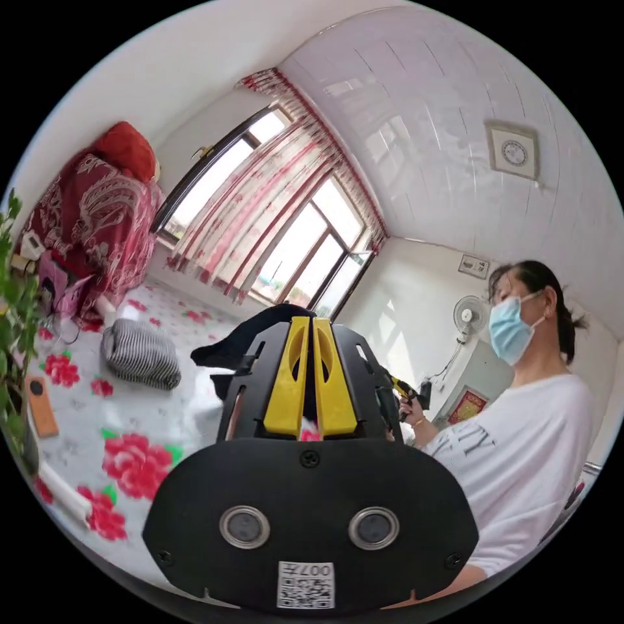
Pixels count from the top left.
- How much greater is the camera distance to the point at x=384, y=245 than to the point at x=452, y=325 (centimeters)? Spell it out.
- Ninety-nine centimetres
- Work out how far the point at x=436, y=229 is from the camera's viewpoint. I need it in centimeters. Spell it out.
- Two hundred sixteen centimetres
- What's the camera depth reading for the point at x=470, y=287 (centimeters)? Spell it out.
- Two hundred three centimetres
- What's the distance to the point at x=435, y=227 from the camera position (centimeters)? Spell it out.
- Two hundred fourteen centimetres
- Calculate the distance from the point at x=434, y=220 to the point at x=434, y=400. I need it in centimeters. Spell it out.
- Two hundred forty-six centimetres
- In this picture, how far from the camera is the point at x=434, y=400 (centimeters)? Spell it out.
- One hundred ninety-four centimetres
